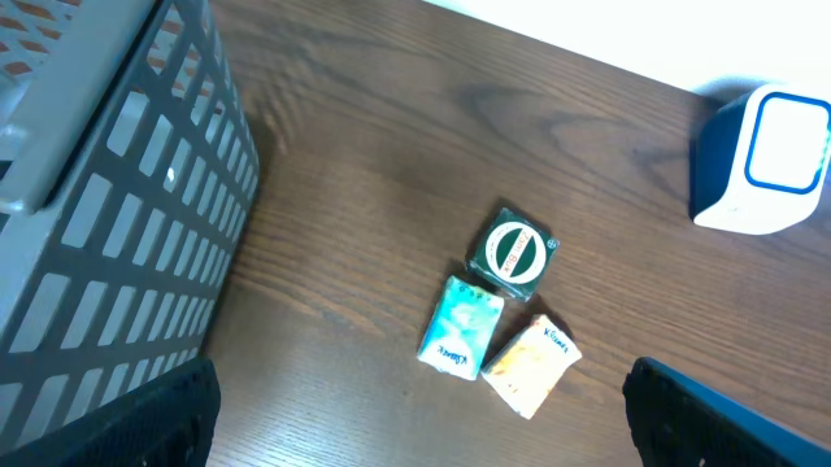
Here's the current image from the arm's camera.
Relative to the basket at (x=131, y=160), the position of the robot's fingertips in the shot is lower.
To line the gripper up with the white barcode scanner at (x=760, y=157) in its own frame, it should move 30.4 cm right and 3.0 cm down.
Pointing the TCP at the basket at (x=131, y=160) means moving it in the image up.
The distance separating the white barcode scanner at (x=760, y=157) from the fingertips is 42.4 cm.
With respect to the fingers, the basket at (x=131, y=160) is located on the left.
